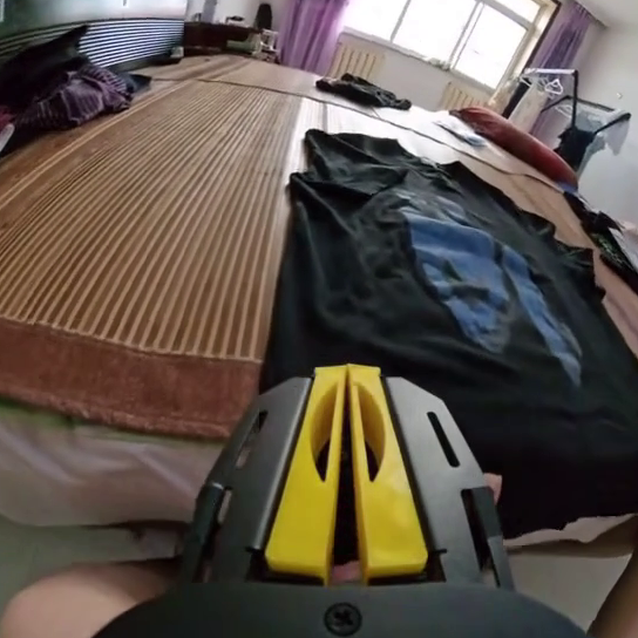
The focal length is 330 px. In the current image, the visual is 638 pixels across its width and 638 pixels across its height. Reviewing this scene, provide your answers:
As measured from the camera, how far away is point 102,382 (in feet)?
1.689

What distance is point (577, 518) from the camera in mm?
688

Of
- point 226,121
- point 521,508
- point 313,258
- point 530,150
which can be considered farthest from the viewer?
point 530,150

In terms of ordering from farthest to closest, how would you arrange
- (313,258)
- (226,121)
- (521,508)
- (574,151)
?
(574,151) > (226,121) > (313,258) > (521,508)

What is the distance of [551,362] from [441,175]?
4.209 feet

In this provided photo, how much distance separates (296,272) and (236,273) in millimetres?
163

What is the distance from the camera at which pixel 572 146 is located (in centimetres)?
567.4

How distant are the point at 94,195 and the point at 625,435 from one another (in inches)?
76.41

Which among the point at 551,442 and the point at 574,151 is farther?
the point at 574,151

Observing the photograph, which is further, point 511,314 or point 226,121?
point 226,121

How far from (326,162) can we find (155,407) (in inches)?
50.38

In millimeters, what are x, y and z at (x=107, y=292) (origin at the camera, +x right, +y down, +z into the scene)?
(-463, -71, 648)

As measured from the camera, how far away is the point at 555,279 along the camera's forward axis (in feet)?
4.535

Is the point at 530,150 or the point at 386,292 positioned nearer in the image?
the point at 386,292

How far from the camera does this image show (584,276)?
1495 millimetres

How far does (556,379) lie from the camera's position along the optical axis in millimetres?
875

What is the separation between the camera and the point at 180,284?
0.728 meters

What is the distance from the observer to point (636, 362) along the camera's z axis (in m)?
1.098

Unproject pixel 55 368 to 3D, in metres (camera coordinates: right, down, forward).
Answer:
(-0.490, 0.073, 0.499)

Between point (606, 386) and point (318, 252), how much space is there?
1.170 meters

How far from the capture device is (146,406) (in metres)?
0.514

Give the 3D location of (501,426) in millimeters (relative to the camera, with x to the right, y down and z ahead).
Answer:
(450, 254, 705)

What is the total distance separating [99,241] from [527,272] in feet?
5.222
